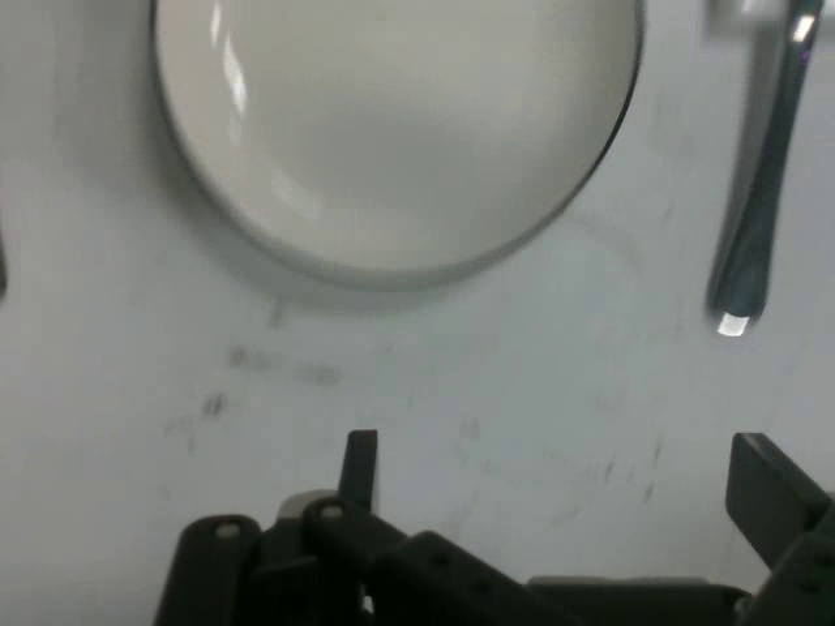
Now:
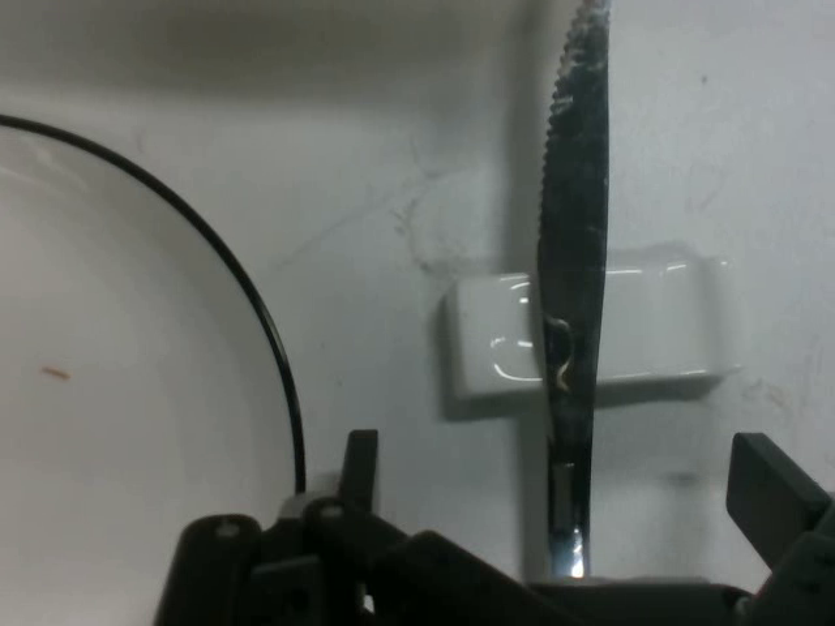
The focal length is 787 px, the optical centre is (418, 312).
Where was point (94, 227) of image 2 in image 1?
out of view
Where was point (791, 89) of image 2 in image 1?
out of view
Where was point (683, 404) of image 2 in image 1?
out of view
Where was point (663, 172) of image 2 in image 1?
out of view
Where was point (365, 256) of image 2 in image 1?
out of view
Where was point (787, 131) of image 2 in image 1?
out of view
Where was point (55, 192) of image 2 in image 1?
out of view
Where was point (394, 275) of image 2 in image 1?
out of view
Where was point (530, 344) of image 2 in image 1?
out of view
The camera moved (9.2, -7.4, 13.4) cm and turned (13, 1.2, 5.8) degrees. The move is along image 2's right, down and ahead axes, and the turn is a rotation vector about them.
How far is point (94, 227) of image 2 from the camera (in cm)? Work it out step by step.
In image 1: out of view, so can't triangulate
Depth ≈ 21.2 cm
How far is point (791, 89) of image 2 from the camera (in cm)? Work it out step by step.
In image 1: out of view, so can't triangulate
Depth ≈ 22.8 cm
